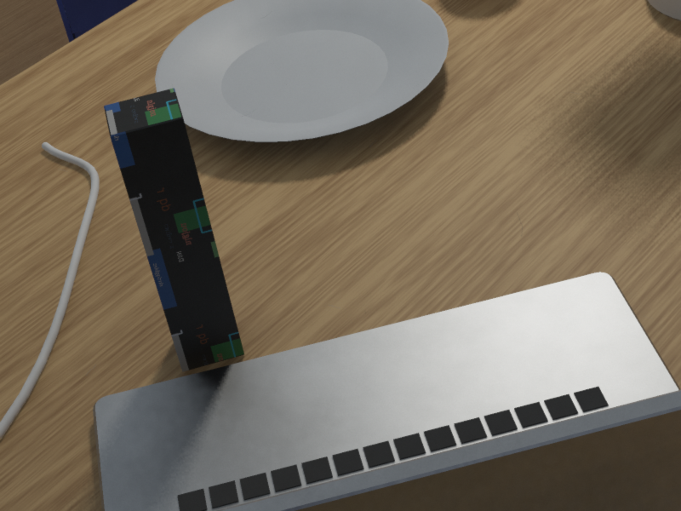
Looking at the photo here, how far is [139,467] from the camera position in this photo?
771mm

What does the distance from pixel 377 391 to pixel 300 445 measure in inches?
2.45

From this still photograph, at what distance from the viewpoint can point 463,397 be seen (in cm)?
77.9

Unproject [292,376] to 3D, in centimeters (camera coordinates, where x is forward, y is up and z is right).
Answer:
(81.2, -7.8, -3.1)

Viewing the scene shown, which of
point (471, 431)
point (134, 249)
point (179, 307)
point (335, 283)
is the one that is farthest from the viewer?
point (134, 249)

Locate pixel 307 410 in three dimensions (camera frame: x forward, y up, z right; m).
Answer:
(0.788, -0.097, -0.020)

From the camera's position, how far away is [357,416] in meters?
0.778

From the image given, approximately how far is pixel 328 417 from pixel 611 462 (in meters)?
0.298

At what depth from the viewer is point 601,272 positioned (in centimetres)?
86.5

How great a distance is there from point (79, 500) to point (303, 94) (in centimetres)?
43.7

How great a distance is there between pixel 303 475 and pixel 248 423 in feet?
0.190

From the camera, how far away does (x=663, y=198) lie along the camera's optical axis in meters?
0.915

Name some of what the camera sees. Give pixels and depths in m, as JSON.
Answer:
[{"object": "box", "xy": [174, 226], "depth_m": 0.770}]

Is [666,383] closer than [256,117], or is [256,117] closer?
[666,383]

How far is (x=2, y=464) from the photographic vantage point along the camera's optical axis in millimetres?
804

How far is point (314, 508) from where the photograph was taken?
18.62 inches

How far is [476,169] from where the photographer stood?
971 millimetres

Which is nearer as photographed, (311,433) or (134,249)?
(311,433)
